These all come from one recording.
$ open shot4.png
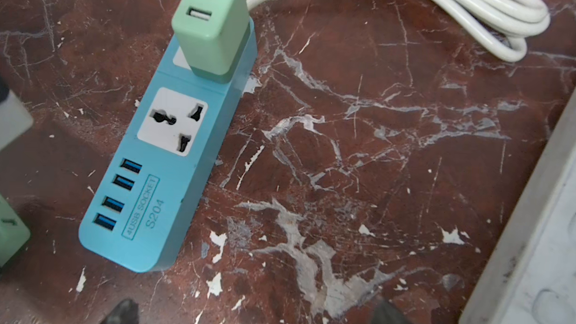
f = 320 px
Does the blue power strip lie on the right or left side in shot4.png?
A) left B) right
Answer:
A
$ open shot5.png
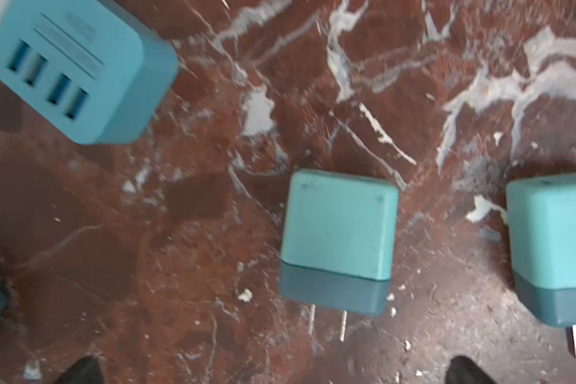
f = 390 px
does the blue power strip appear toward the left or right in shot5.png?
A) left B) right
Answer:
A
